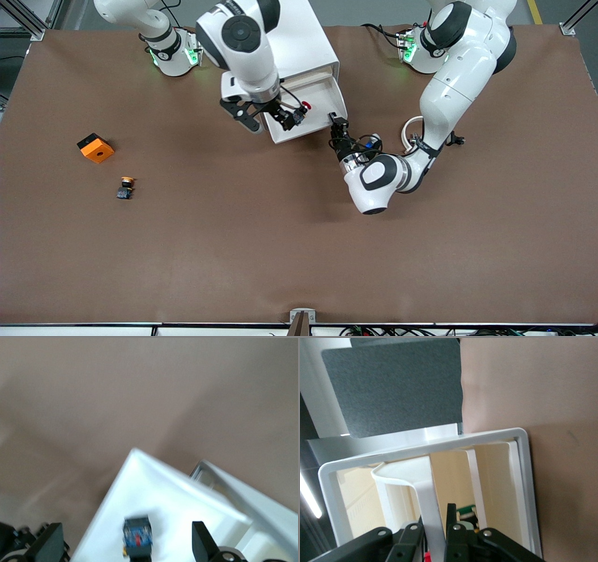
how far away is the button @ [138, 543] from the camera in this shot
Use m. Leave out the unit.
0.289
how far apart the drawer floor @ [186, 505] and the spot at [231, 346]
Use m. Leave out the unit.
0.288
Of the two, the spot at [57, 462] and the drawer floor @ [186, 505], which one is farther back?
spot at [57, 462]
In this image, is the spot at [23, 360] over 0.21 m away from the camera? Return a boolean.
true
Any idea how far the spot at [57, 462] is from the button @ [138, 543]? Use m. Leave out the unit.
0.236
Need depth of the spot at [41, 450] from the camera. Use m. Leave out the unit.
0.418
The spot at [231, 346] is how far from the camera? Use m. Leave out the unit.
0.387
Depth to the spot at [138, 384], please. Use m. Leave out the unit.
0.396
